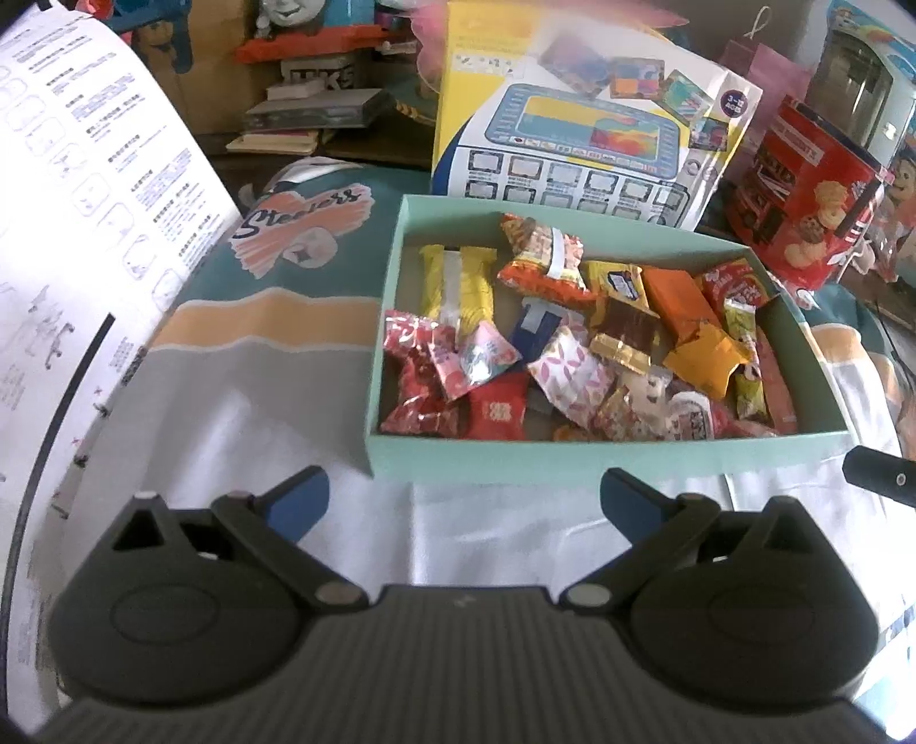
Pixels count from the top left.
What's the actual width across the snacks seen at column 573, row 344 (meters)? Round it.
About 0.06 m.
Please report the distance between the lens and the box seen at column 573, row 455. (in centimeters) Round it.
About 23 cm.
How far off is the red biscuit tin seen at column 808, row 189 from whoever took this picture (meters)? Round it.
About 0.35 m.
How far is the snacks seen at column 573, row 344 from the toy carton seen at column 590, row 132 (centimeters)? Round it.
About 22 cm.
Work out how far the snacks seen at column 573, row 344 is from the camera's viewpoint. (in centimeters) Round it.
About 31 cm.
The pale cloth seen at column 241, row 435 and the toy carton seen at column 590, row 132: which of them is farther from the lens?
The toy carton.
